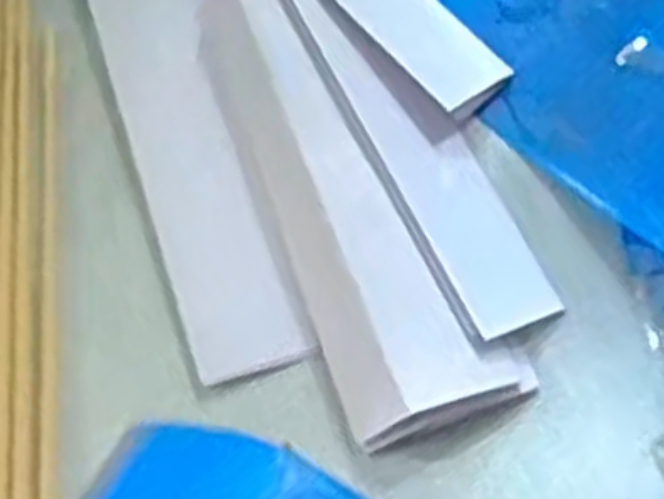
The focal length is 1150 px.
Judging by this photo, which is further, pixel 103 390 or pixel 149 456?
pixel 103 390

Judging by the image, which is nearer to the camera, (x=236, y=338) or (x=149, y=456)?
(x=149, y=456)

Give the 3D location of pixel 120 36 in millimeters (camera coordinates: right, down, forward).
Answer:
(-85, -85, 456)

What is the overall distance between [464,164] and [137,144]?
0.416 feet

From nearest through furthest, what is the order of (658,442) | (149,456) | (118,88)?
(149,456) < (658,442) < (118,88)

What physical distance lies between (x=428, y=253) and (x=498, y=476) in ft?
0.26

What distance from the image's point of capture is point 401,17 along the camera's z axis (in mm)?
444

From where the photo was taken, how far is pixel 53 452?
0.41m

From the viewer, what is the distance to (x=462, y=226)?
0.42m

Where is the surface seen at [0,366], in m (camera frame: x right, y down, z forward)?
(-0.119, 0.042, 0.418)

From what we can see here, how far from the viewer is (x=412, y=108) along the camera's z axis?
432 millimetres

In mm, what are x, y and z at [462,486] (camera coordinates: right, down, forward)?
(45, 82, 403)

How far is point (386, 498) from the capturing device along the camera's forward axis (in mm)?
402

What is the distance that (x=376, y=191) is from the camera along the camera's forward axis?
41.4cm

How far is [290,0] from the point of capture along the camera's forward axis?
0.44 m

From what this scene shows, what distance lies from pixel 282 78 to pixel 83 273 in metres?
0.10

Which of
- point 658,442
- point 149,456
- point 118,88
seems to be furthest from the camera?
point 118,88

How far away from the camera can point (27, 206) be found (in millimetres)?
438

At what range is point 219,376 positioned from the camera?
414mm

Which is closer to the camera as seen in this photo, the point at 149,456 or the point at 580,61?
the point at 149,456

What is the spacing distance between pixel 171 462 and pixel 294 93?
0.19m

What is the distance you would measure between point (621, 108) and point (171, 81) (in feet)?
0.57

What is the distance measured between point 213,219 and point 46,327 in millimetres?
72
